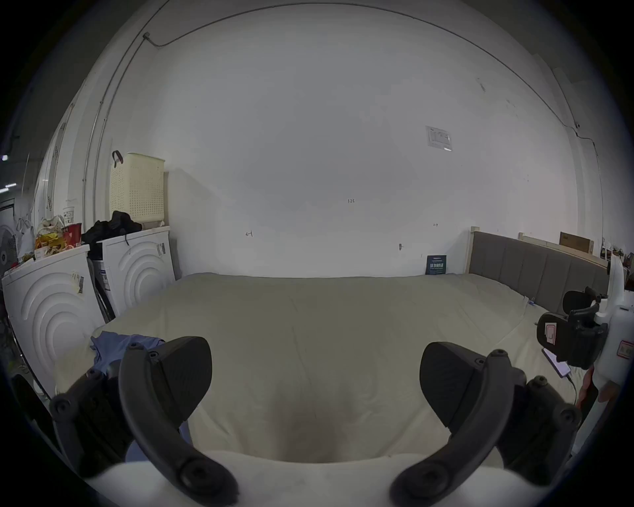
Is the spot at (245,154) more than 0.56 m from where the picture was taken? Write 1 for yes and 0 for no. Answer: 1
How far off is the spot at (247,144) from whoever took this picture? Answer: 1.024 m
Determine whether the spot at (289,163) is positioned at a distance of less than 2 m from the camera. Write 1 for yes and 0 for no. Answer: 1
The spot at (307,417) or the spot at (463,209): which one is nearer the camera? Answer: the spot at (307,417)
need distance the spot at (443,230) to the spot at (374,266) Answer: 0.573 m
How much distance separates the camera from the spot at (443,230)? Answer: 1.119 m
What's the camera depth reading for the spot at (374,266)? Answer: 1.173 m
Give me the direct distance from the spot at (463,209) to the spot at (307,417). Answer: 1.502 m
